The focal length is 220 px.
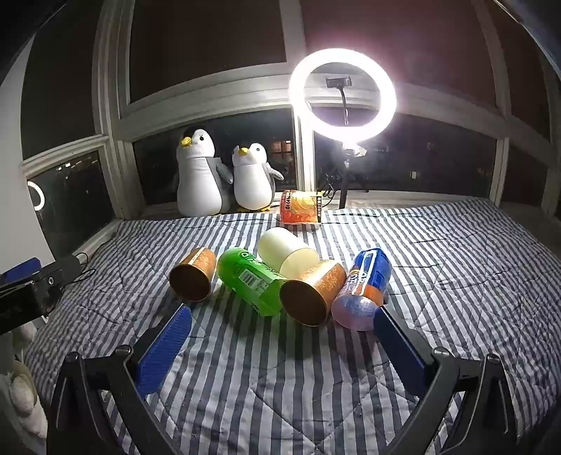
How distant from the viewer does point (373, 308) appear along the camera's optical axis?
239 millimetres

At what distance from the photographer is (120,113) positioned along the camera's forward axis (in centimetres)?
54.8

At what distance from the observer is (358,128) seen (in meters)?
0.48

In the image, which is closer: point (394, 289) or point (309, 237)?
point (394, 289)

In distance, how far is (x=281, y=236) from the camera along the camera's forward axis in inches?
14.37

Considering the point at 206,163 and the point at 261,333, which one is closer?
the point at 261,333

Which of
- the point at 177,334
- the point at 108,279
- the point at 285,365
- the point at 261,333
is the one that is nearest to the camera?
the point at 177,334

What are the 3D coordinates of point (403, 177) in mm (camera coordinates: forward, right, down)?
(675, 445, -239)

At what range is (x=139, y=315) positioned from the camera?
30.8 cm

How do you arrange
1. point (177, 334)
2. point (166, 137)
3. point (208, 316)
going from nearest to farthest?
point (177, 334)
point (208, 316)
point (166, 137)

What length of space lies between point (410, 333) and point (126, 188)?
980 mm

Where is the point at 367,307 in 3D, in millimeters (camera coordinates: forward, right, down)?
(242, 105, 78)

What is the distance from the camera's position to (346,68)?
0.44 metres

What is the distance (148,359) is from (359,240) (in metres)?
0.46

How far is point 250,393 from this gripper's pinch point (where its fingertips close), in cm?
15.7

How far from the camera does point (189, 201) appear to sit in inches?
24.51

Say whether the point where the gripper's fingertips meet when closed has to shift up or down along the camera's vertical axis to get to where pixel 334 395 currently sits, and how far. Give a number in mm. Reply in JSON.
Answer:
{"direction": "down", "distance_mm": 133}

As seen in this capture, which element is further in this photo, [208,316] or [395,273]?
[395,273]

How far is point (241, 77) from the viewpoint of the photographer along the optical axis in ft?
1.64

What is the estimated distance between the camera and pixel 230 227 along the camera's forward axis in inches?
22.15

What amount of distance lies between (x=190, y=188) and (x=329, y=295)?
53.2cm

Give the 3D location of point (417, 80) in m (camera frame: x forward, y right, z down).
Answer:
(0.433, 0.430, -0.513)

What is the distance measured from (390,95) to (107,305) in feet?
2.50

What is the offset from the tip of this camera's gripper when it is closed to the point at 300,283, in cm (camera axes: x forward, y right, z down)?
(15.2, 2.4, 1.7)

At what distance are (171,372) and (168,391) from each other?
0.095 ft

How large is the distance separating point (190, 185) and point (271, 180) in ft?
0.81

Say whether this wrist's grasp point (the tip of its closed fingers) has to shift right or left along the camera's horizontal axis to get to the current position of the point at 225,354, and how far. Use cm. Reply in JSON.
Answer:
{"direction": "left", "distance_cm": 7.3}
